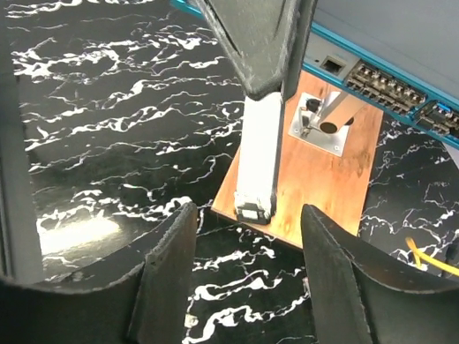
Reading this image like a line of English text, which would you reach first, the plug or the switch? -> the plug
Suppose the plug and the switch swapped positions. From the camera's view, which side of the plug would the switch sit on, left or right? -> left
If this photo were flipped top-to-bottom, on which side of centre would the brown wooden board @ (328,182) be: right or left? -> right
